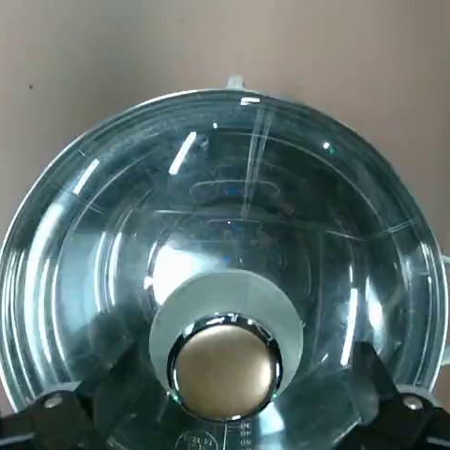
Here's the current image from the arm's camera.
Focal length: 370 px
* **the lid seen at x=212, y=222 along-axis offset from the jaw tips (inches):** 2.4
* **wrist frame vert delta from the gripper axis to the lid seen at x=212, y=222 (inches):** 1.9 up
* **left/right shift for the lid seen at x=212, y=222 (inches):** 1.0 left
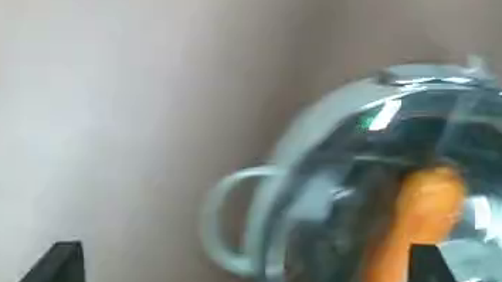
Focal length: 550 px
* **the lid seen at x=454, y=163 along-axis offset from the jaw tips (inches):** 9.5
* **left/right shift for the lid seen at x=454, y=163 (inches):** 5.2 right
